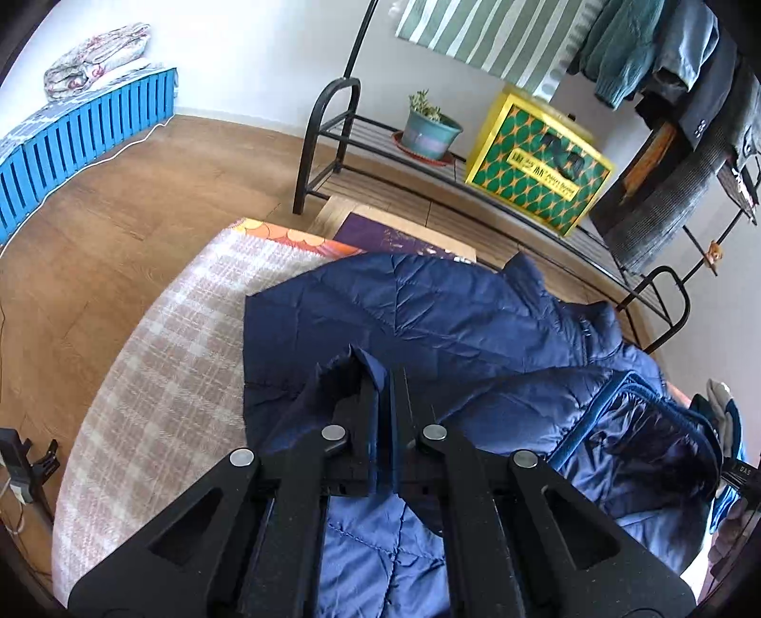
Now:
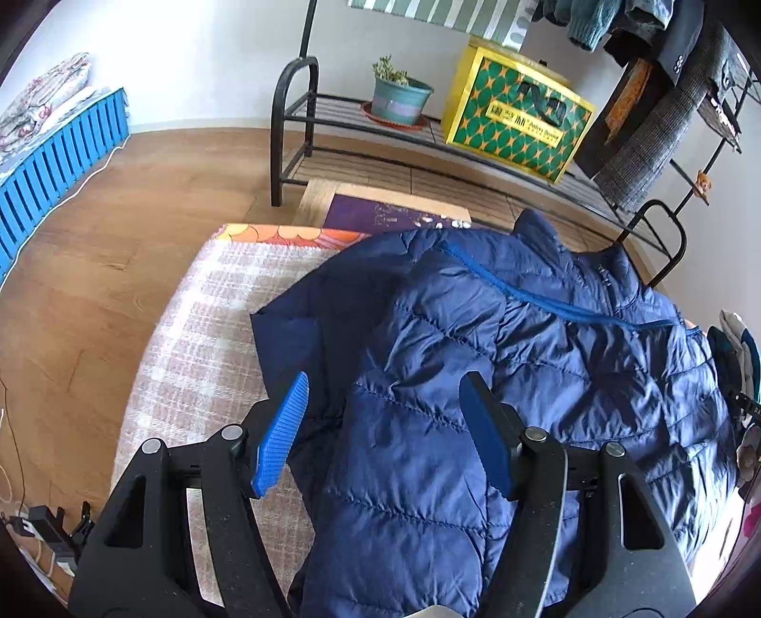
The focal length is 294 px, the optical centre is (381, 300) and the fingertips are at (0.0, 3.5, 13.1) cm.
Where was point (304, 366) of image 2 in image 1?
[278, 346]
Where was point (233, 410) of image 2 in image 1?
[212, 371]
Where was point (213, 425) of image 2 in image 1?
[192, 380]
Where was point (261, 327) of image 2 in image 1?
[252, 308]
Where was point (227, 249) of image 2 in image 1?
[240, 239]
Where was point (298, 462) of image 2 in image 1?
[252, 420]
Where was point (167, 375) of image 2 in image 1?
[163, 330]
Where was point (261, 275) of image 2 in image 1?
[264, 267]
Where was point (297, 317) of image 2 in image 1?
[283, 306]
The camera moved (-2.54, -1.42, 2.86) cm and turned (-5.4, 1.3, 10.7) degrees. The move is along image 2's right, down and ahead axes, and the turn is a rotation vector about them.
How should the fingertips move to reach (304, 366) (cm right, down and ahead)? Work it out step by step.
In image 1: (278, 346)
Lens distortion: small
Without the rotation = (278, 346) rotated by (5.4, -1.3, -10.7) degrees = (280, 337)
Shift in y = 337 - 366 = -29 px
Pixels from centre = 337 - 300 = 37 px
Depth = (focal length × move down - pixels from centre × move ahead) / shift = (294 × (-1.42) - 37 × 2.86) / (-29) = (-417.48 - 105.82) / (-29) = -523.3 / (-29) = 18.0 cm
Right of the camera ≈ -5.0 cm
Down from the camera ≈ 4.2 cm
Offset = (right, down, depth) - fingertips = (-5.0, 4.2, 18.0) - (0.0, 3.5, 13.1) = (-5.0, 0.7, 4.9) cm
Would the fingertips close on that exact spot? no
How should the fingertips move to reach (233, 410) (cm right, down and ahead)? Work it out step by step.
In image 1: (212, 371)
Lens distortion: noticeable, but triangulation still works here
Without the rotation = (212, 371) rotated by (5.4, -1.3, -10.7) degrees = (221, 373)
Shift in y = 373 - 410 = -37 px
Pixels from centre = 373 - 300 = 73 px
Depth = (focal length × move down - pixels from centre × move ahead) / shift = (294 × (-1.42) - 73 × 2.86) / (-37) = (-417.48 - 208.78) / (-37) = -626.26 / (-37) = 16.9 cm
Right of the camera ≈ -10.0 cm
Down from the camera ≈ 7.4 cm
Offset = (right, down, depth) - fingertips = (-10.0, 7.4, 16.9) - (0.0, 3.5, 13.1) = (-10.0, 3.9, 3.8) cm
Would the fingertips close on that exact spot? no
